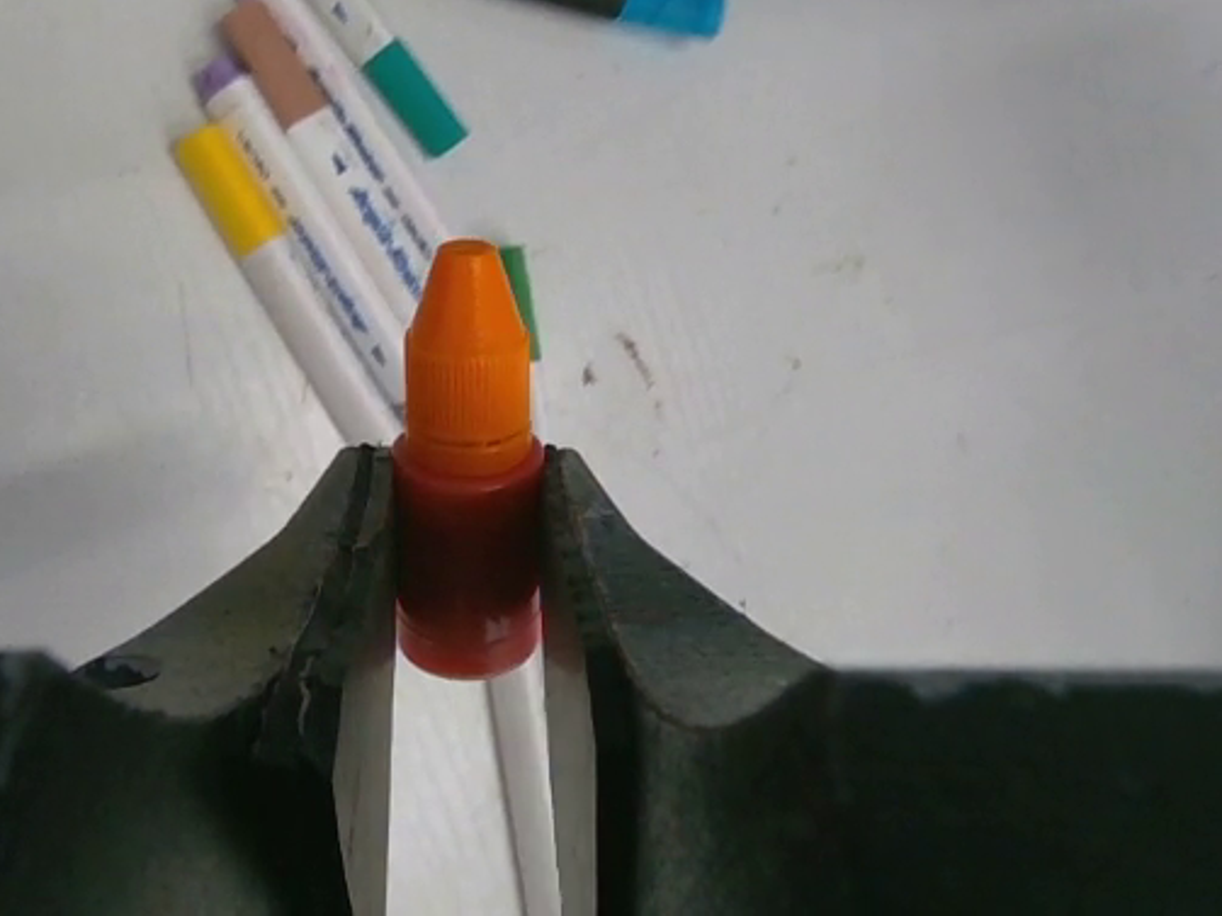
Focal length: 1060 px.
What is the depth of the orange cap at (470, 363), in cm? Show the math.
Actual size ≈ 2.8 cm
Edge pixels: (470, 241), (470, 477)
Apparent size = 477 - 241 = 236 px
Distance = focal length * actual size / apparent size = 1060 * 2.8 / 236 = 12.6 cm
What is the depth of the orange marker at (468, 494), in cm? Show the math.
Actual size ≈ 5.6 cm
Edge pixels: (468, 241), (468, 679)
Apparent size = 679 - 241 = 438 px
Distance = focal length * actual size / apparent size = 1060 * 5.6 / 438 = 13.6 cm
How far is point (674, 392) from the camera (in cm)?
29.4
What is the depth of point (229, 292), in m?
0.245
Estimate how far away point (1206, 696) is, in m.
0.033
